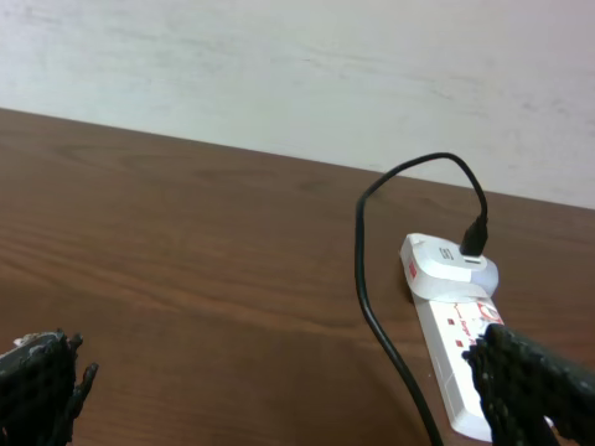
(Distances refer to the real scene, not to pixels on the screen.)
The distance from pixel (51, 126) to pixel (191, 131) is 21.4 centimeters.
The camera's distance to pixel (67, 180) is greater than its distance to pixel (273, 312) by 12.8 centimeters.
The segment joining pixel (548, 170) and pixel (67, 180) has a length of 66.4 centimeters.
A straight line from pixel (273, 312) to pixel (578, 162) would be 53.1 centimeters long.
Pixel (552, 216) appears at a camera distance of 58.7 centimeters.
